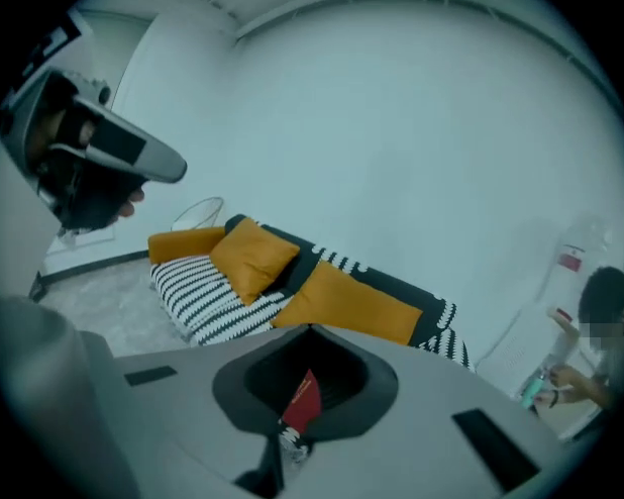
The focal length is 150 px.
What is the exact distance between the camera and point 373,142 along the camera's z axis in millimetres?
621

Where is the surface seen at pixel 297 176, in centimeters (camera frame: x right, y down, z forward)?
(-8.9, -43.7, 85.7)

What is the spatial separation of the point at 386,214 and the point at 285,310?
2.031 feet

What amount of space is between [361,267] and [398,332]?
344mm

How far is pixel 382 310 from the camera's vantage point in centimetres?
52.6

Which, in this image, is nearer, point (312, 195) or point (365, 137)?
point (365, 137)

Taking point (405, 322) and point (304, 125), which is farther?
point (304, 125)

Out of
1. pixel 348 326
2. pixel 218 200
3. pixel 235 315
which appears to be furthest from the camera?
pixel 218 200

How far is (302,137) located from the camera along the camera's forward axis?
79.4cm

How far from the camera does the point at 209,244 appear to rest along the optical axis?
40.30 inches

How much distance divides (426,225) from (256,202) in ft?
3.418

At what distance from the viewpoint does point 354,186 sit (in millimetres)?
710

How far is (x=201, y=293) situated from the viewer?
2.083 feet

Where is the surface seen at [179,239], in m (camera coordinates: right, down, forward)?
(-0.892, -0.063, 0.840)

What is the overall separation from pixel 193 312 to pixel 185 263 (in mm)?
451

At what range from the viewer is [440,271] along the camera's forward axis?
56.9 centimetres

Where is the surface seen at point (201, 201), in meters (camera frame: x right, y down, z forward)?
(-1.237, -0.534, 1.455)

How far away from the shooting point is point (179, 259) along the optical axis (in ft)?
2.739

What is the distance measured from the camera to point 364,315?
0.516 meters

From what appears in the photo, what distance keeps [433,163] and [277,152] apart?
89.5 cm

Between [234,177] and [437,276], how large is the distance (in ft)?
5.004

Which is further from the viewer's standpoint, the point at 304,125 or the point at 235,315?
the point at 304,125

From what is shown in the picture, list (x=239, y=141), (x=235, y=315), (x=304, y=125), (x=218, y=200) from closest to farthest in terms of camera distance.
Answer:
(x=235, y=315) < (x=304, y=125) < (x=239, y=141) < (x=218, y=200)
